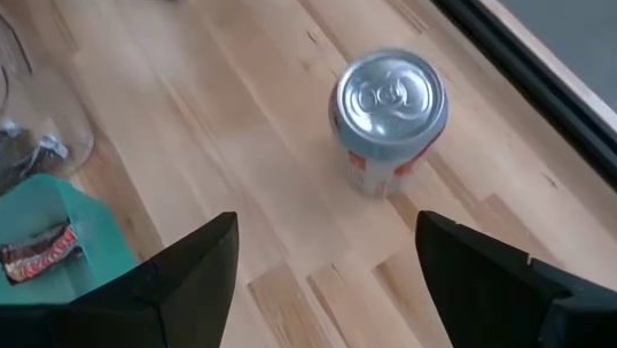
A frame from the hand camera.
Depth comparison between the surface at x=585, y=94 and the surface at x=21, y=80: which is farther?
The surface at x=21, y=80 is farther.
Please report the distance between the lens and the surface at x=359, y=236. Use inches.
I'd estimate 11.8 in.
How far is the surface at x=443, y=147 from where the picture was taken in inches?
Its depth is about 12.1 in.
What's the length of the vector from the surface at x=443, y=147 to the surface at x=359, y=236 in inches?
Roughly 3.9 in.
